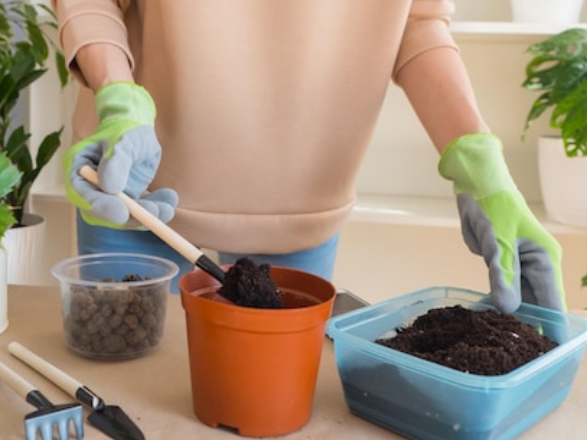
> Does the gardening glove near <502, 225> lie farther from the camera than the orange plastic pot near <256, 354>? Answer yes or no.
Yes
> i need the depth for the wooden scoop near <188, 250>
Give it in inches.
36.5 inches.
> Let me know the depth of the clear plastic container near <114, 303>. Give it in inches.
Approximately 40.0 inches.
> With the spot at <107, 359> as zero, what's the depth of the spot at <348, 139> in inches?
11.5 inches behind.
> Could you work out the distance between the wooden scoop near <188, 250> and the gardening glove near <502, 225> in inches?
~12.3 inches
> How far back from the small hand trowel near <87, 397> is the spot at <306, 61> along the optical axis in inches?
The spot at <306, 61> is farther by 14.5 inches.
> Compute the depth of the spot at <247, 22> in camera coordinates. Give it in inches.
It's roughly 49.2 inches from the lens.
